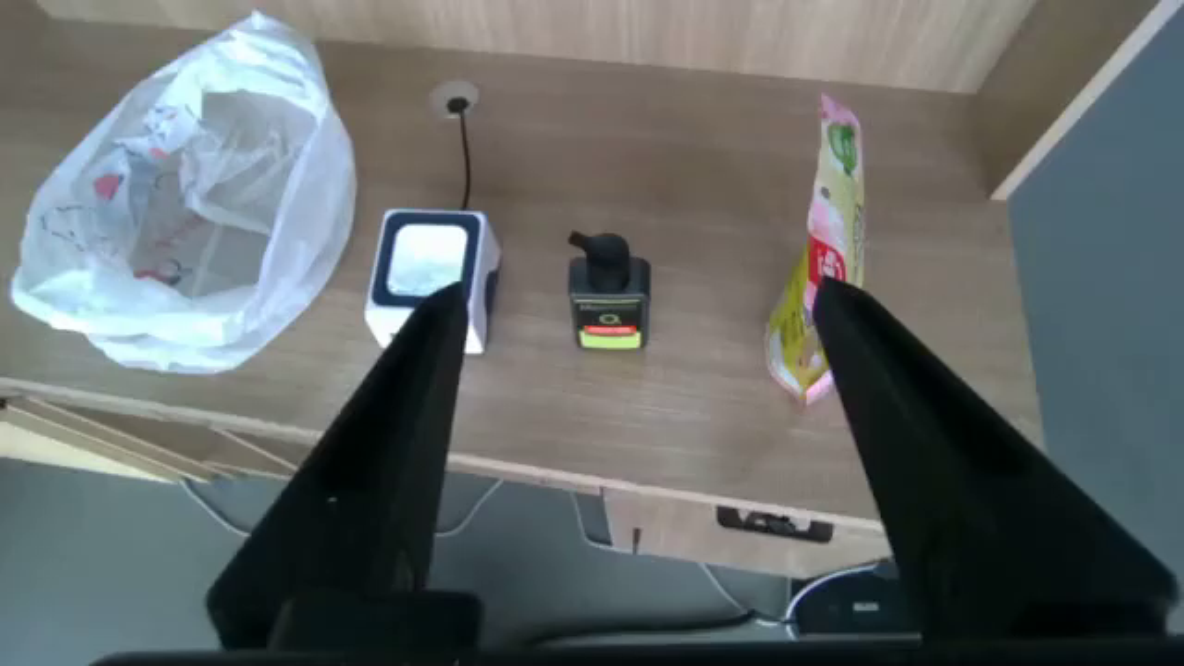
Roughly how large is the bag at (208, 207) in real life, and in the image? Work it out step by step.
Physical size ≈ 30.2 cm
Edge pixels: (86, 334), (327, 85)
Size in the image = √((327 - 86)² + (334 - 85)²) = 347 px
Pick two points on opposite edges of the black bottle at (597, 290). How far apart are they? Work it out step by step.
Physical size ≈ 6.1 cm
Edge pixels: (568, 290), (648, 290)
Size in the image = 648 - 568 = 80 px
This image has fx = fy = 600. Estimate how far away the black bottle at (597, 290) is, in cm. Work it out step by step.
Distance = focal length · physical size / size in the image = 600 · 6.1 / 80 = 45.8 cm
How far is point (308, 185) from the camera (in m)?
0.578
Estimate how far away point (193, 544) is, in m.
1.118
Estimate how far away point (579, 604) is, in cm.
116.4
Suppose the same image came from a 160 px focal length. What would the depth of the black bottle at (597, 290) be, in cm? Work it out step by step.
Distance = focal length · physical size / size in the image = 160 · 6.1 / 80 = 12.2 cm
